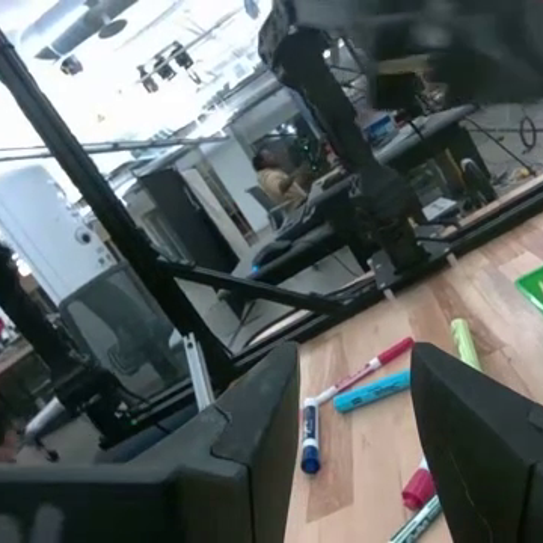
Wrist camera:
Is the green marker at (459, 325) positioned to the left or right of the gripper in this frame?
Right
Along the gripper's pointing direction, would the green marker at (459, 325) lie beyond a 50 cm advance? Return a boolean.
False
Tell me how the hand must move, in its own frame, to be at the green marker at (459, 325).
Right 14.7 cm / down 17.3 cm / forward 36.8 cm
